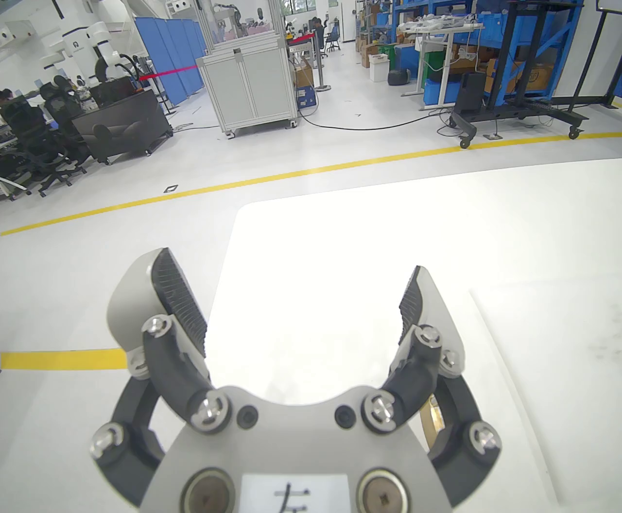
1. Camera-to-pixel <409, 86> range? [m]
About 3.07 m.
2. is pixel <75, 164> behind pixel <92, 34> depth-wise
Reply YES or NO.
YES.
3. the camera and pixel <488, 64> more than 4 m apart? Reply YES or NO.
NO.
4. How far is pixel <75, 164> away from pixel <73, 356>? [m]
About 3.60 m.
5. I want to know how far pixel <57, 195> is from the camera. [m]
About 2.77 m.
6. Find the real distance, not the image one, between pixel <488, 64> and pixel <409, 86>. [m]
About 1.31 m.
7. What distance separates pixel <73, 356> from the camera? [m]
About 1.12 m.
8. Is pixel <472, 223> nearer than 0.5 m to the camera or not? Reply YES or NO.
YES.
